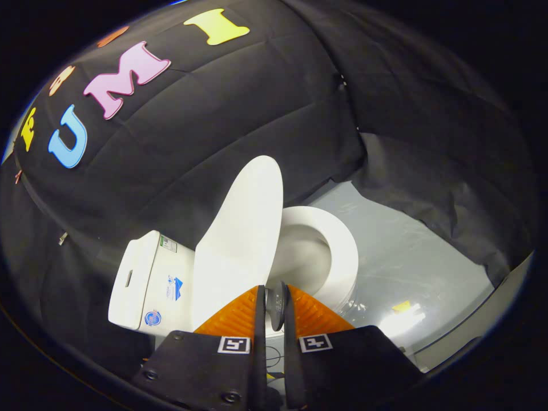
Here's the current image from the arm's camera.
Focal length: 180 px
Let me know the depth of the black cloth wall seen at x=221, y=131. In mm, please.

approximately 671 mm

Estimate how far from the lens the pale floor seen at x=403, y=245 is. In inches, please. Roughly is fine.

approximately 24 in

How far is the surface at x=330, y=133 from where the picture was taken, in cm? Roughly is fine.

approximately 80 cm

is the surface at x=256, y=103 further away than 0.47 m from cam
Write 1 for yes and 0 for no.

1

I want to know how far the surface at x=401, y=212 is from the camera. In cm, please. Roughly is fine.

approximately 72 cm

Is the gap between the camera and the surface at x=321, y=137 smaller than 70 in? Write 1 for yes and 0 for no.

1

